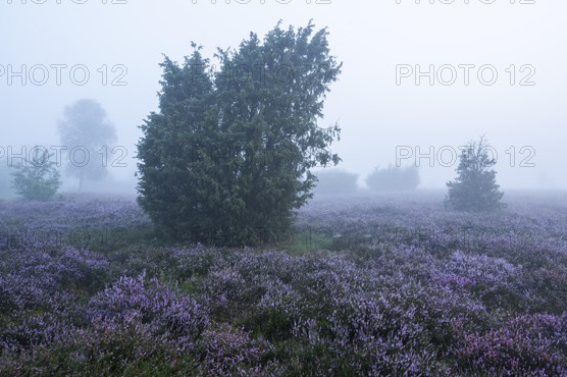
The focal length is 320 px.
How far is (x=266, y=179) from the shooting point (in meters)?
9.96

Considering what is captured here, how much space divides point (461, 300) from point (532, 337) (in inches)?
49.7

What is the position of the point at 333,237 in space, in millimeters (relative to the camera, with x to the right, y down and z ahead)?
(1956, 1900, 12248)

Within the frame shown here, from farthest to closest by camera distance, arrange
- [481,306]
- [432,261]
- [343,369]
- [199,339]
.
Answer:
[432,261] → [481,306] → [199,339] → [343,369]

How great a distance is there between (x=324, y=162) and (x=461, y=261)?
5.65 m

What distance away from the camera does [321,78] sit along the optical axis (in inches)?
496

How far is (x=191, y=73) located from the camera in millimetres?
11961

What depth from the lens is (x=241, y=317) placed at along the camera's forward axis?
4991 mm

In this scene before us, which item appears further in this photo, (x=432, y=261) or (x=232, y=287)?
(x=432, y=261)

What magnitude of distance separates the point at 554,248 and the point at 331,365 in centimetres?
946

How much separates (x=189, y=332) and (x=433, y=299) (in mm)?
3942

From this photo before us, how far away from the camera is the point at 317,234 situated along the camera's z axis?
1303 cm

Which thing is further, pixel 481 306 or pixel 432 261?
pixel 432 261

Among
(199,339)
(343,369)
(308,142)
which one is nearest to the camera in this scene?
(343,369)

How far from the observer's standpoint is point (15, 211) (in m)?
17.1

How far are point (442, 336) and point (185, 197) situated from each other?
8.07m

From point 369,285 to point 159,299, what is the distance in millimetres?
3754

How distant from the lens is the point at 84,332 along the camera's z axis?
382 centimetres

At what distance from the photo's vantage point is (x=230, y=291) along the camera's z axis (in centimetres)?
585

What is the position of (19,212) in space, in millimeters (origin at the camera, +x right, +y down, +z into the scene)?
(-13612, 1225, 16822)

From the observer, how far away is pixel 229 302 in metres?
5.47

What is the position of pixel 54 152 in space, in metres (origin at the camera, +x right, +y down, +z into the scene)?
(-19.27, -3.07, 27.27)

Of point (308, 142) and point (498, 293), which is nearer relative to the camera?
point (498, 293)
